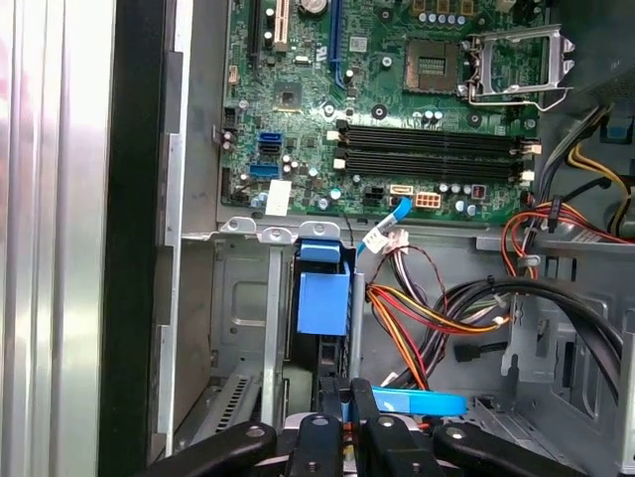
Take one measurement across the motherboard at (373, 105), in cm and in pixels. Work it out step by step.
True size ≈ 24.2 cm
Edges: (224, 99), (537, 112)
Size in pixels = √((537 - 224)² + (112 - 99)²) = 313 px
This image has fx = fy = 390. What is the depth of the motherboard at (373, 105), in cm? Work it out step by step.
Distance = focal length × true size / size in pixels = 390 × 24.2 / 313 = 30.2 cm
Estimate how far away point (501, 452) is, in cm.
9.8
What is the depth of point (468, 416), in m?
0.302
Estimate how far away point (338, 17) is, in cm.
29.1
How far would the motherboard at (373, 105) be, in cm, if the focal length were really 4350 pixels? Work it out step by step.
Distance = focal length × true size / size in pixels = 4350 × 24.2 / 313 = 336.3 cm
